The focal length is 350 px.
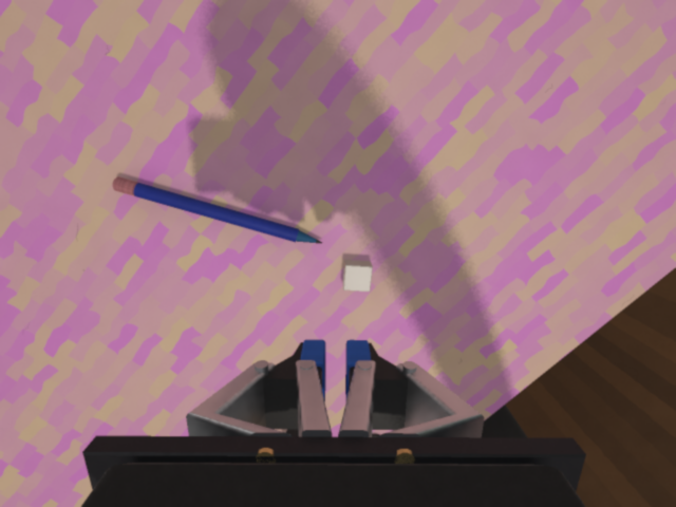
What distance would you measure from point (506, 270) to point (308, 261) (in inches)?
5.69

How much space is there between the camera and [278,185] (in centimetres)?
23.3

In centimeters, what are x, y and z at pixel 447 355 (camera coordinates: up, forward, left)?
(-8.0, 27.4, -8.6)

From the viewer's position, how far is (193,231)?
9.47 inches

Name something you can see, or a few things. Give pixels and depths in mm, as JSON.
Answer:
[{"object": "pen", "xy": [210, 210], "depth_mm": 227}, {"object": "block", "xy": [357, 276], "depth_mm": 239}]

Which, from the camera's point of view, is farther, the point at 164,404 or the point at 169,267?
the point at 164,404

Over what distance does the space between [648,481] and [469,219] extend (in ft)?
1.616

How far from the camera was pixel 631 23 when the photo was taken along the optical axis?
20.9 centimetres

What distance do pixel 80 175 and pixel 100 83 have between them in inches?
2.36

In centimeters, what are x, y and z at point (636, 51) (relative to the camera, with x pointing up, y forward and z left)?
(12.5, 21.4, -18.4)

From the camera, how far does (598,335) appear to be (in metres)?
0.636

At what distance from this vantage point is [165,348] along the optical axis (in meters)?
0.266

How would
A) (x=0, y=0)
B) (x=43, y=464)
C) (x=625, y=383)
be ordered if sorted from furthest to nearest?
1. (x=625, y=383)
2. (x=43, y=464)
3. (x=0, y=0)

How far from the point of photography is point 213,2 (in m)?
0.202

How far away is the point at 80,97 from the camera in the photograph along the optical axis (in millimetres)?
215

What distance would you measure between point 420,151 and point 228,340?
7.72 inches

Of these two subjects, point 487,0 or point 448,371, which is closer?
point 487,0

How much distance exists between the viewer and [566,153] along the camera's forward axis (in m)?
0.231
